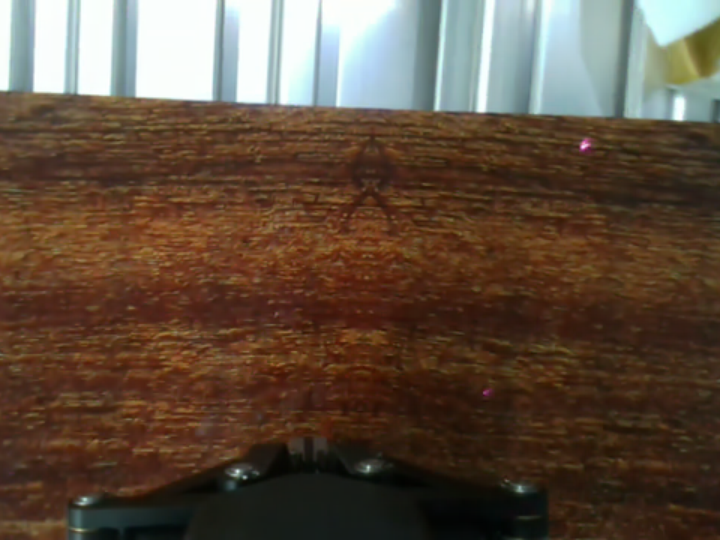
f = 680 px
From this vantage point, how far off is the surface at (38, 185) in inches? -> approx. 10.3 inches
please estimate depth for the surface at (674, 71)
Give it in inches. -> approx. 10.5 inches
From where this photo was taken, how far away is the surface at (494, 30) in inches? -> approx. 10.8 inches
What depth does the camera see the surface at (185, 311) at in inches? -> approx. 10.7 inches
